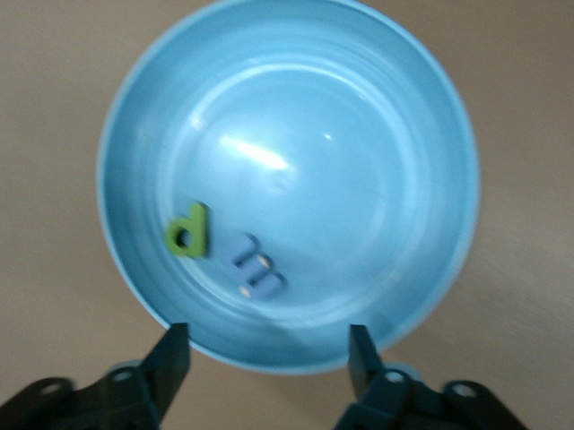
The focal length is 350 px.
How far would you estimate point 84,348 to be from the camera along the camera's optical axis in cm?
23.0

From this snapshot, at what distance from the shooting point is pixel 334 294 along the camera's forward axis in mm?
202

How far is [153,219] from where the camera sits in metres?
0.207

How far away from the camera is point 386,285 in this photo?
0.194 meters

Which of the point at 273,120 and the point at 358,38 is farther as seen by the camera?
the point at 273,120

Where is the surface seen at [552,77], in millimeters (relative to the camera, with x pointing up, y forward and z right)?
(76, 186, 141)

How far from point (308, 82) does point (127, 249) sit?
140 mm

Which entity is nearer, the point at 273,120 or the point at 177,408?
the point at 273,120

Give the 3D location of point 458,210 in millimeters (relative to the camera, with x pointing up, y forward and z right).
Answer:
(4, 174, 85)

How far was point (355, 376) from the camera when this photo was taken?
0.134 metres

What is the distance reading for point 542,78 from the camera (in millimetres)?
186

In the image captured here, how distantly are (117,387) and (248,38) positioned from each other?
0.572 ft

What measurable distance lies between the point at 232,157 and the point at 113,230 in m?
0.079

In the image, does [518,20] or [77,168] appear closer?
[518,20]

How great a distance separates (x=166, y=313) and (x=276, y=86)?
14.3 cm

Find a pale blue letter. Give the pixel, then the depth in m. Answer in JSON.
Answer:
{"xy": [258, 267], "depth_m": 0.202}

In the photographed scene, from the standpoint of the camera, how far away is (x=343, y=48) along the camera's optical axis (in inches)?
7.29

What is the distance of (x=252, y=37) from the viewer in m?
0.188
